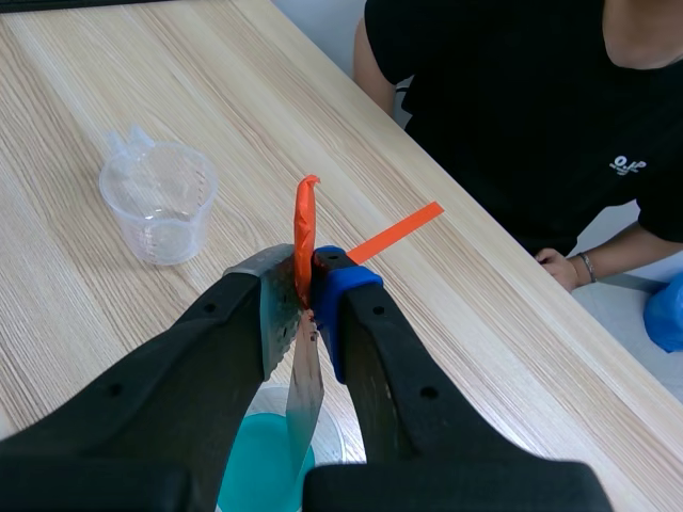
For this image, determine the depth of the surface at 131,73. Use mm. Answer in JSON. -> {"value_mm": 528}
For this image, determine the depth of the surface at 219,292. Use mm. Answer in JSON. -> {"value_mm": 95}
How far does the camera sit from the surface at 50,288? Use mm. Answer in JSON. -> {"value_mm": 360}
